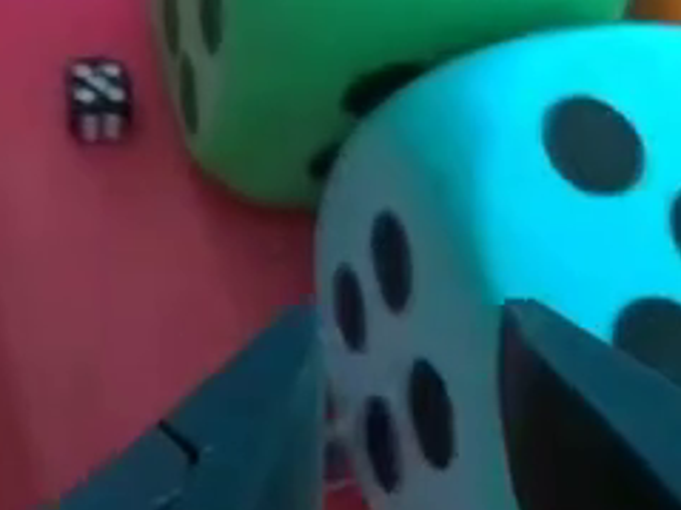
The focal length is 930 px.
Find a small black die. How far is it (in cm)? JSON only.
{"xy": [101, 92], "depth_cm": 19.9}
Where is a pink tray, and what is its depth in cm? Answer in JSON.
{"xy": [69, 277], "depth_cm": 19.3}
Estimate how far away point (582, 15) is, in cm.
16.3
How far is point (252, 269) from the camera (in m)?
0.204
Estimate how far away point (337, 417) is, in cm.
18.1
